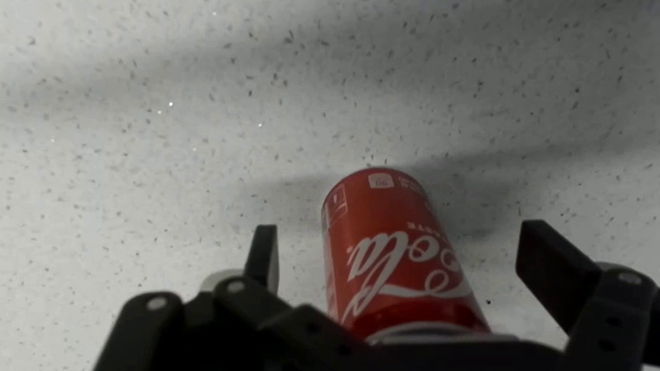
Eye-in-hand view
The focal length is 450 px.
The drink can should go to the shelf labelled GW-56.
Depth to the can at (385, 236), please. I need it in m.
It's about 0.170 meters away.
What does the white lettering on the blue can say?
The can is actually red, and its white lettering says Coca-Cola.
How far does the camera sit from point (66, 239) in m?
Maybe 0.227 meters.
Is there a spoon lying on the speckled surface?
No, no spoon is visible.
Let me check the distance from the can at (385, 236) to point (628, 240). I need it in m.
0.153 meters or so.
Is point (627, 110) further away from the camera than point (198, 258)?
no
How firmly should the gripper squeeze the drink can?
Gently, to avoid denting it.
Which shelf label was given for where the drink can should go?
The drink can should go to shelf GW-56.
